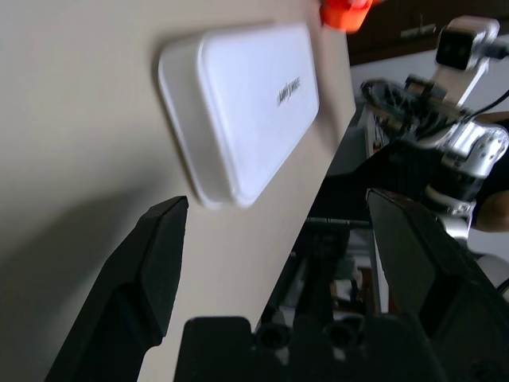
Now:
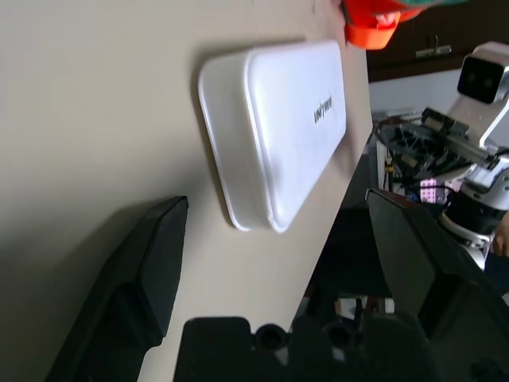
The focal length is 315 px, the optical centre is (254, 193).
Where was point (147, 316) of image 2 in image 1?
on the gripper
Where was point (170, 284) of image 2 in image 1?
on the gripper
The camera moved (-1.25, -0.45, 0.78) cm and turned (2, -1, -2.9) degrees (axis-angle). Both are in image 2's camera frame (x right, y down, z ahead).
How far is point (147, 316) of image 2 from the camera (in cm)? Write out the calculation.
Match in image 1: it moves with the camera, so can't triangulate
Depth by eye: about 8.5 cm
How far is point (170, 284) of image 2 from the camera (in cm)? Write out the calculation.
Match in image 1: it moves with the camera, so can't triangulate
Depth by eye: about 9.9 cm
